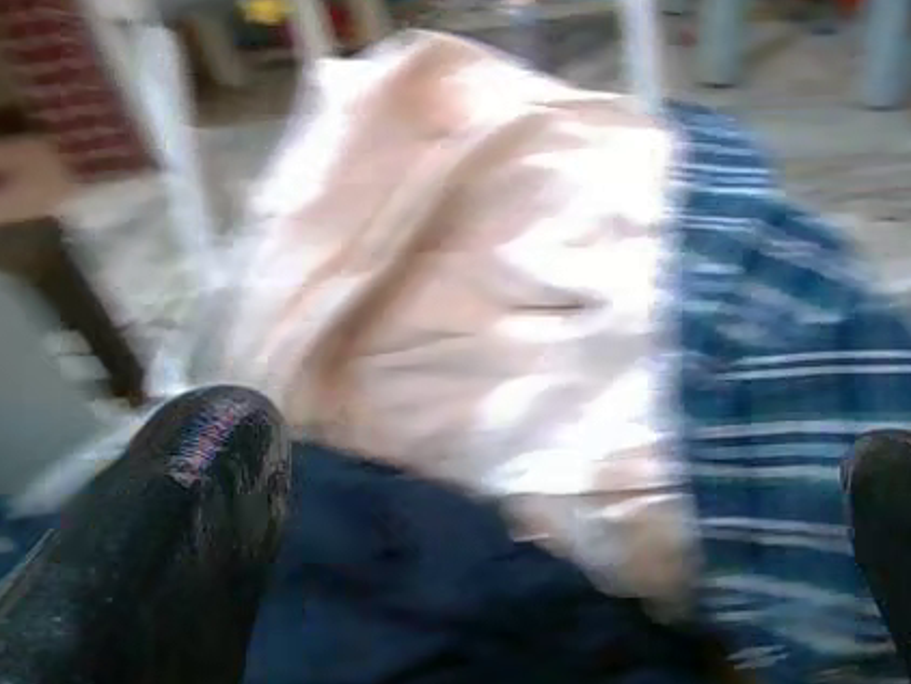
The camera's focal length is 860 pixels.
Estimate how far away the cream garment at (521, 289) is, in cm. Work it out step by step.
Physical size ≈ 13.8 cm
Edges: (430, 476), (616, 98)
Size in pixels = √((616 - 430)² + (476 - 98)²) = 421 px
Distance = focal length · physical size / size in pixels = 860 · 13.8 / 421 = 28.2 cm
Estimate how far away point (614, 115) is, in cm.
27.5
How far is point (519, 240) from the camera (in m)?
0.28
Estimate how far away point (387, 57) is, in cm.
26.7
